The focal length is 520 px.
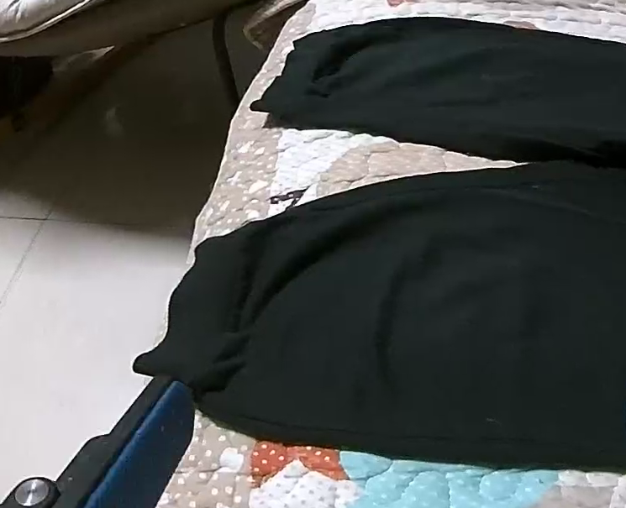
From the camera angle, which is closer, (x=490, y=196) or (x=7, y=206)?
(x=490, y=196)

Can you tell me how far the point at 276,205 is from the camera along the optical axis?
31.6 cm

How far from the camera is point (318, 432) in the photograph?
0.700 ft

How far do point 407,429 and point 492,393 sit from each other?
0.131 ft

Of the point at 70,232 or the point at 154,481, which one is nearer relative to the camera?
the point at 154,481

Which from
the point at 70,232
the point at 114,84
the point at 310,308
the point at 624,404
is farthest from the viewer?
the point at 114,84

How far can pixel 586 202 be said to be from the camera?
0.265 metres

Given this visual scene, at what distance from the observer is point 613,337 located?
214mm

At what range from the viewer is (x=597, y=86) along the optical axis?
32.8 cm

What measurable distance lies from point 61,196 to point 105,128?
195mm

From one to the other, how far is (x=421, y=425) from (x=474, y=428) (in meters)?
0.022

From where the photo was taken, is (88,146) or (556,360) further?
(88,146)

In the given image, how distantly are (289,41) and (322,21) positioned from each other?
37 mm

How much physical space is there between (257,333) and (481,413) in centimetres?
11.5

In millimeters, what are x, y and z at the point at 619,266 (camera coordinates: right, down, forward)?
(159, 8, 237)

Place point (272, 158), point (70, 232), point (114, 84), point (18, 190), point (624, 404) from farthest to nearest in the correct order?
point (114, 84) → point (18, 190) → point (70, 232) → point (272, 158) → point (624, 404)

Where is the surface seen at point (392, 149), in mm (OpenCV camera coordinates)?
(50, -66, 319)

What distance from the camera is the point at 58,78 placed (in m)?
1.162

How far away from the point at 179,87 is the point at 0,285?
0.562m

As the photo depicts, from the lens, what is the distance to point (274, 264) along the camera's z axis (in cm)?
27.2

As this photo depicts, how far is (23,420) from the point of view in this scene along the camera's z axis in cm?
61.3

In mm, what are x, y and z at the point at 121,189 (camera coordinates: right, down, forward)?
(-346, -109, 875)

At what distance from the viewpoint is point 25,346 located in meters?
0.687
